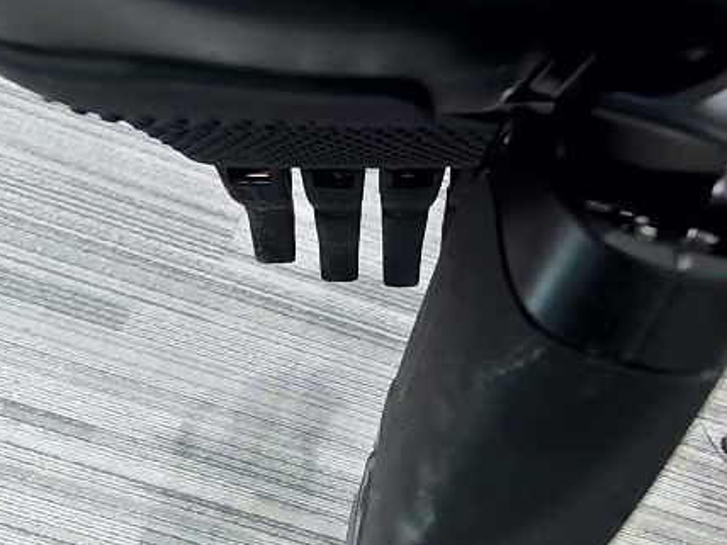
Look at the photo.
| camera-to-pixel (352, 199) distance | 143 millimetres |
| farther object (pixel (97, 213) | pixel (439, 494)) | Pixel (97, 213) |
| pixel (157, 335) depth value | 562 millimetres |
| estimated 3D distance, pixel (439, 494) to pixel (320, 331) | 522 millimetres |
